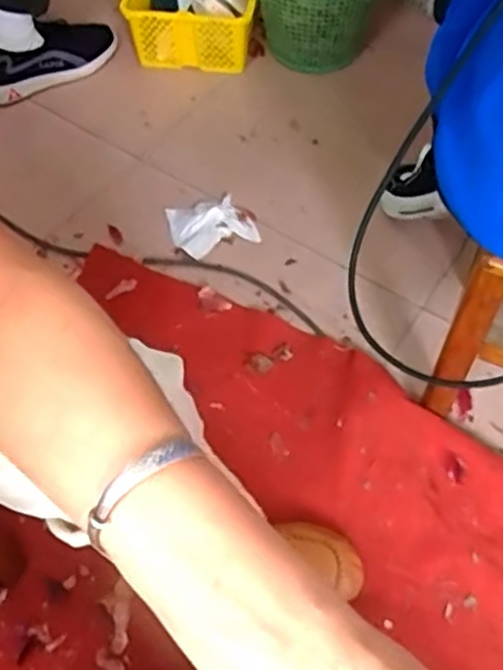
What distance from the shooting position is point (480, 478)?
77.6cm

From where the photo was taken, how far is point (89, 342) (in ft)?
1.011

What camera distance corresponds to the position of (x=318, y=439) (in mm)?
834

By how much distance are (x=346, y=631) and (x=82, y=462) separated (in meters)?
0.123

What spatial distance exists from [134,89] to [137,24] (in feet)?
0.346

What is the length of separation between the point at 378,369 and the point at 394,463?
11.5 centimetres

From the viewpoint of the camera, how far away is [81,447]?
29.5 cm

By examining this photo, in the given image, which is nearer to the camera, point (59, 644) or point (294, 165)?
point (59, 644)

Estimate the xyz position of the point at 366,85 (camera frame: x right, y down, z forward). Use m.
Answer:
(0.212, -0.461, 1.248)

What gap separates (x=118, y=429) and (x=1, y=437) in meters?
0.057

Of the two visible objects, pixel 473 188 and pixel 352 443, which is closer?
pixel 473 188

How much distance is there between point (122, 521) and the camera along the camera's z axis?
0.281 m

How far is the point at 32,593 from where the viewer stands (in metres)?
0.746

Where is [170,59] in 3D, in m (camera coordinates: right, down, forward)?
(-0.138, -0.472, 1.169)

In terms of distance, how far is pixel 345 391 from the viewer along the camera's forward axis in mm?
839

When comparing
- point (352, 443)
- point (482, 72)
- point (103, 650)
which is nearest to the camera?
point (482, 72)

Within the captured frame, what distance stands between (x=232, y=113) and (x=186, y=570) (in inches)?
37.80

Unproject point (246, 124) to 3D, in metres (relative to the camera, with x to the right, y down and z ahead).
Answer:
(-0.008, -0.342, 1.107)

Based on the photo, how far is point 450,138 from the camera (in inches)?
21.14

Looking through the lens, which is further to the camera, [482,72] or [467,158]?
[467,158]

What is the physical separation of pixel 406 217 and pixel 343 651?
766 millimetres

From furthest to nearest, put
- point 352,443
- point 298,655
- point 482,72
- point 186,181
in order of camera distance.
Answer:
1. point 186,181
2. point 352,443
3. point 482,72
4. point 298,655

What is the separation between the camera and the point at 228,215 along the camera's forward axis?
0.996m
